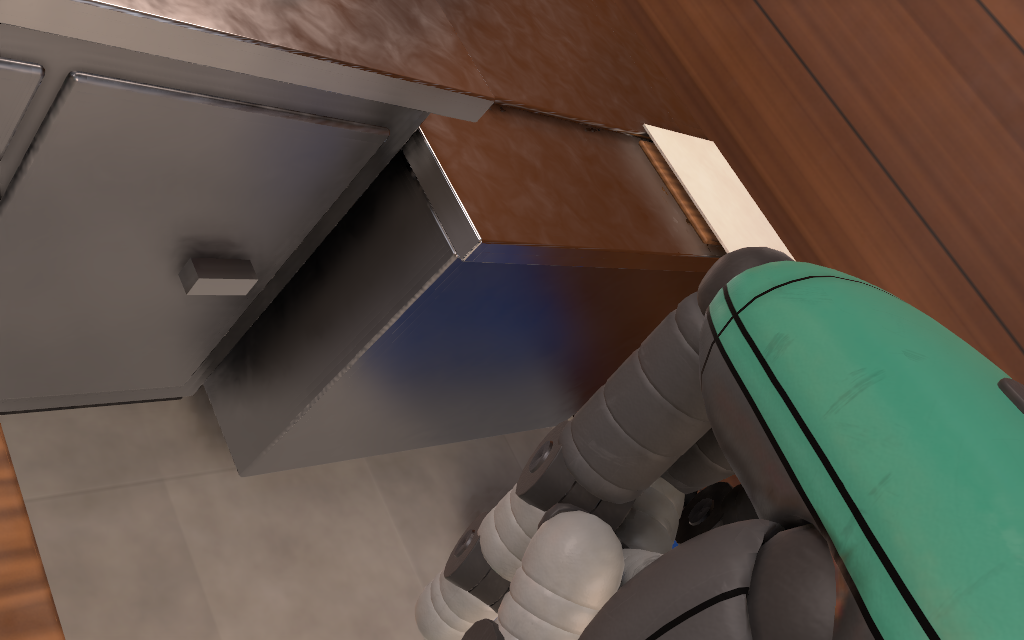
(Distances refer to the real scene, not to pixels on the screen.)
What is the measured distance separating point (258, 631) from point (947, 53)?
1.85m

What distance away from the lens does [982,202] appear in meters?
2.07

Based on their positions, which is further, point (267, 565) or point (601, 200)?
point (267, 565)

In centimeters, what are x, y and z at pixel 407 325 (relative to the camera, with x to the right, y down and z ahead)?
(-16.7, 0.9, 155.0)

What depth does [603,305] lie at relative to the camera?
74.70 inches

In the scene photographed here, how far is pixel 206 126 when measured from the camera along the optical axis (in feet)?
3.86

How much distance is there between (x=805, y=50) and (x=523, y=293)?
112.4 centimetres

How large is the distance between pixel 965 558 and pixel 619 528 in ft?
0.30

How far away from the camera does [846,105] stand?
2.26 metres

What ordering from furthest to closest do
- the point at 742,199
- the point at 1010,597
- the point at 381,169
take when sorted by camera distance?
the point at 742,199, the point at 381,169, the point at 1010,597

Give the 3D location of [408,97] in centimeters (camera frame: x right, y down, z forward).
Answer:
(-13.5, -29.1, 126.6)

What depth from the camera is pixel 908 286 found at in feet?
7.13

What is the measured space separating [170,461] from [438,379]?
1.744 feet

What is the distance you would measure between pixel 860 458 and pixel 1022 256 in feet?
7.20

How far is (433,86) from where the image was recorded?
1.27 meters

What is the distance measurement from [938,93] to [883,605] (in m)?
2.29

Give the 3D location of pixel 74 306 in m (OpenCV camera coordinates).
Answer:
(-0.617, -0.019, 1.366)

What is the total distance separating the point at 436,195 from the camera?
1.41 m

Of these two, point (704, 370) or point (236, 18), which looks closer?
point (704, 370)

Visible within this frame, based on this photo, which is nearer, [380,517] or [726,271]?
[726,271]

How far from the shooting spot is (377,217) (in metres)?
1.53

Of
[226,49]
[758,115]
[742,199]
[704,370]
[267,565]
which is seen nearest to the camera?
[704,370]

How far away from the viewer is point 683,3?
99.61 inches
